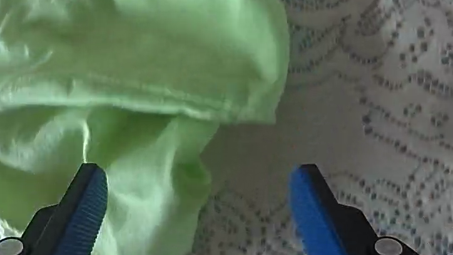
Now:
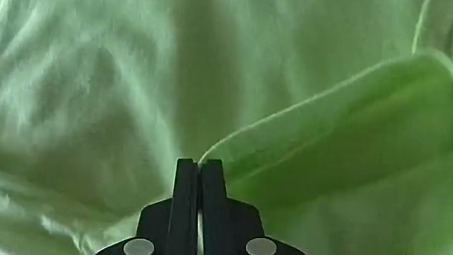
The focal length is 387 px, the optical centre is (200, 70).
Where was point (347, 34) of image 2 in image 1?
out of view
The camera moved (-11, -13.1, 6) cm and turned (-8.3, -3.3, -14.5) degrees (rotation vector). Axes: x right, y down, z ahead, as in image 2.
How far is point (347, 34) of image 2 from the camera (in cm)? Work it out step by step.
Same point in image 1: out of view, so can't triangulate
Depth ≈ 13.9 cm
